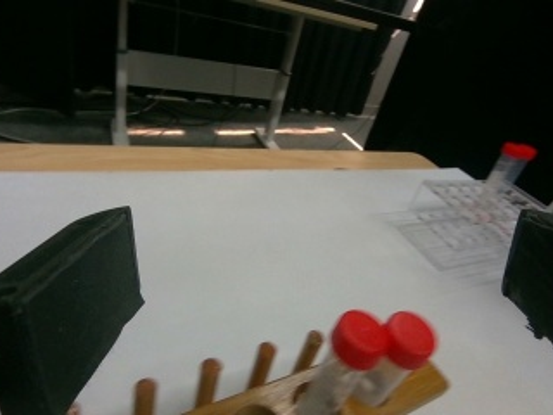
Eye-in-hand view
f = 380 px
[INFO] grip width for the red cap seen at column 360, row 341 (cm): 1.9
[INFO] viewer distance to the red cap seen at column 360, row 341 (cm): 13.8
